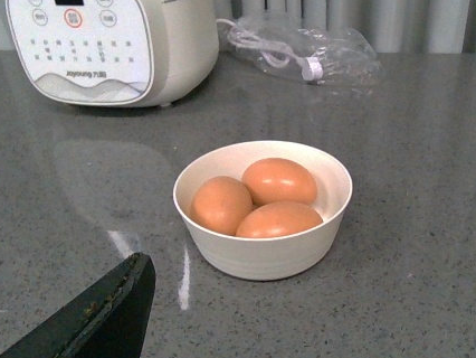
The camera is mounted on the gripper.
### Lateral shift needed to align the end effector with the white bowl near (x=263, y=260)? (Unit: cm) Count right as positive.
-2.4

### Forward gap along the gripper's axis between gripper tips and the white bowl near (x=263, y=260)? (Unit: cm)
12.2

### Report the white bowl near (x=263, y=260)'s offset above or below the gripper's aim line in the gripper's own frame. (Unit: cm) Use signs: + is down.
10.8

